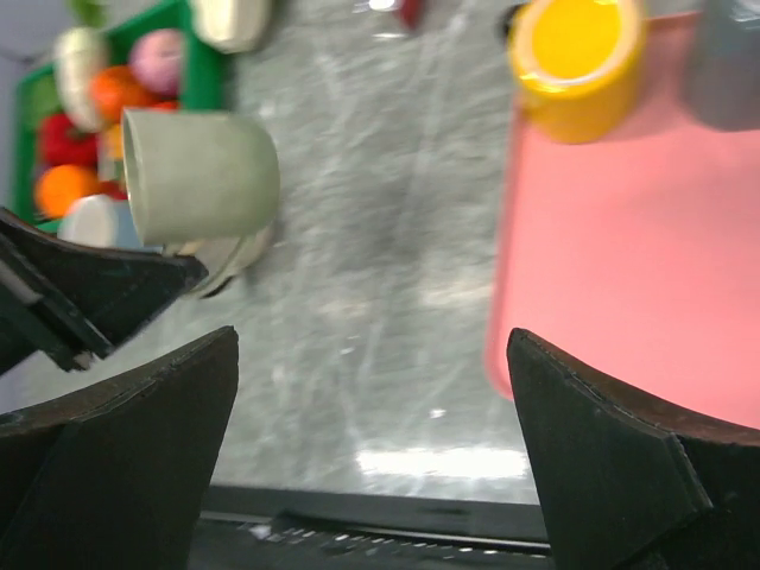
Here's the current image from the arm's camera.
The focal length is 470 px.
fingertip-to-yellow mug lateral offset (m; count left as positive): -0.124
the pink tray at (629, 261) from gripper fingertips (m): 0.277
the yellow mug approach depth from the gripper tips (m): 0.225
